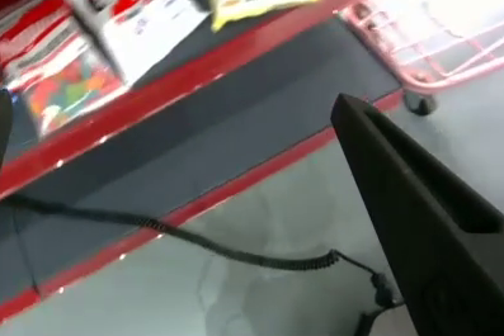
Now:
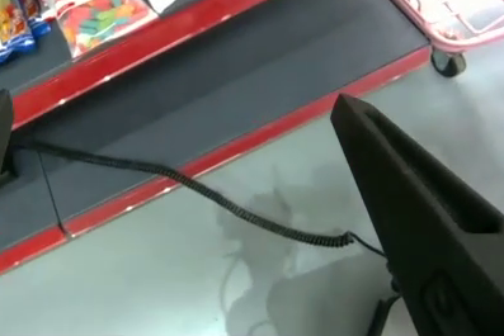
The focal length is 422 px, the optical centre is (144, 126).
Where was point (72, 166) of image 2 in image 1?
[46, 222]
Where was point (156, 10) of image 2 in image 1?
[128, 82]
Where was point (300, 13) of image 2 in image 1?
[273, 56]
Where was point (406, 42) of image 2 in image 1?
[380, 84]
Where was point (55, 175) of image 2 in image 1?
[28, 233]
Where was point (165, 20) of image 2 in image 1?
[137, 93]
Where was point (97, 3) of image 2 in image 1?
[65, 75]
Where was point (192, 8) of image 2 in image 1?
[163, 79]
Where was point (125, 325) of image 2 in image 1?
out of view
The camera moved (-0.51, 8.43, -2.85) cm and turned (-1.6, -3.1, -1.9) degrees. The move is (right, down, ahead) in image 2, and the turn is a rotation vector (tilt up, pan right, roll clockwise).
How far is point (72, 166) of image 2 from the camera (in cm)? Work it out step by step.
Match in image 1: (46, 222)
Lens distortion: small
Without the rotation = (46, 222) rotated by (1.6, 3.1, 1.9) degrees = (67, 206)
Shift in y = 206 - 166 = 40 px
Pixels from centre = 206 - 126 = 80 px
Depth = (focal length · move down - pixels from centre · move ahead) / shift = (422 · 8.43 - 80 · (-2.85)) / 40 = (3557.46 - (-228)) / 40 = 3785.46 / 40 = 94.6 cm
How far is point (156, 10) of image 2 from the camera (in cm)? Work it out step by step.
Match in image 1: (128, 82)
Lens distortion: small
Without the rotation = (128, 82) rotated by (1.6, 3.1, 1.9) degrees = (152, 70)
Shift in y = 70 - 10 = 60 px
Pixels from centre = 70 - 126 = -56 px
Depth = (focal length · move down - pixels from centre · move ahead) / shift = (422 · 8.43 - (-56) · (-2.85)) / 60 = (3557.46 - 159.6) / 60 = 3397.86 / 60 = 56.6 cm
